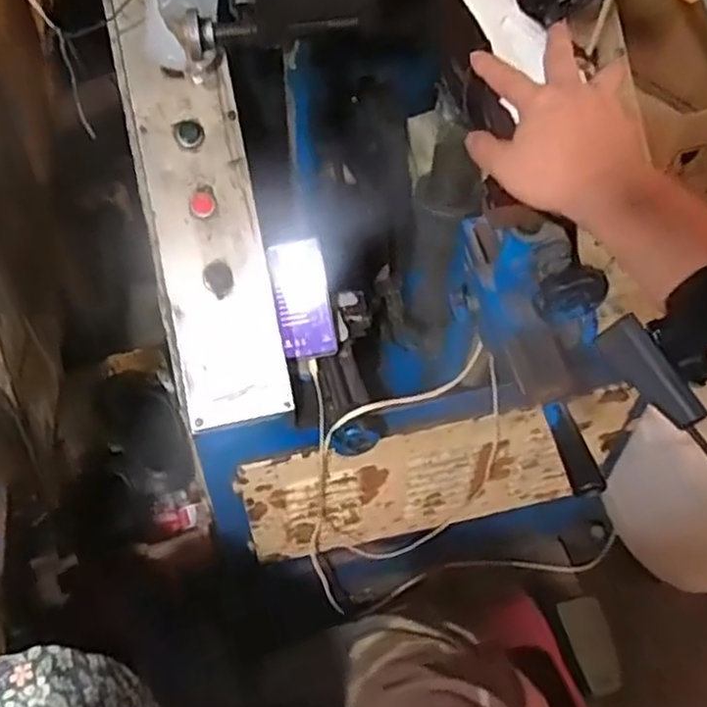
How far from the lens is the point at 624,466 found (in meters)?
1.399

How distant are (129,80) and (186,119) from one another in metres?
0.083

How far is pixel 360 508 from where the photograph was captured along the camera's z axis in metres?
1.089

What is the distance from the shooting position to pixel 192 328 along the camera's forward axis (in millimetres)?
857

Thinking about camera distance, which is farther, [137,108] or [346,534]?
[346,534]

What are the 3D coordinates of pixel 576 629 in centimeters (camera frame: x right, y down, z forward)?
(37.0, 45.8, 127.1)

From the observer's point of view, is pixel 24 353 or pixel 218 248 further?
pixel 218 248

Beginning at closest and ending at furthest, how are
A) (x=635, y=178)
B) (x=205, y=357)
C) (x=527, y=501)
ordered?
(x=635, y=178), (x=205, y=357), (x=527, y=501)

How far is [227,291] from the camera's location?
86.7cm

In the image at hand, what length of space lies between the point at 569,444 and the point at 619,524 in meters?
0.930

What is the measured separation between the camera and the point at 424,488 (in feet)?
3.511

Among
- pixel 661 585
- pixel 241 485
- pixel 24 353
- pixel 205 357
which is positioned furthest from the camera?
pixel 661 585

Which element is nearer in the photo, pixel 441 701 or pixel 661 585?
pixel 441 701

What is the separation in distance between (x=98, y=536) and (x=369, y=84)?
2.889 ft

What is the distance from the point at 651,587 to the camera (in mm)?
1420

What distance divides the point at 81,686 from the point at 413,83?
73.1cm

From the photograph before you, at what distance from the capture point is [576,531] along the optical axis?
4.747ft

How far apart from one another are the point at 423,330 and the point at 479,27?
0.459m

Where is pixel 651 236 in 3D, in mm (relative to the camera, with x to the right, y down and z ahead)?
(169, -67, 419)

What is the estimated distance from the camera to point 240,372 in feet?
2.853

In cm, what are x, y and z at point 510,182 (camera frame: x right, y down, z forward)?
(10.6, -11.6, 48.8)

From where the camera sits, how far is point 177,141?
33.15 inches

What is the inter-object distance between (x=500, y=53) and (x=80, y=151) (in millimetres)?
1222
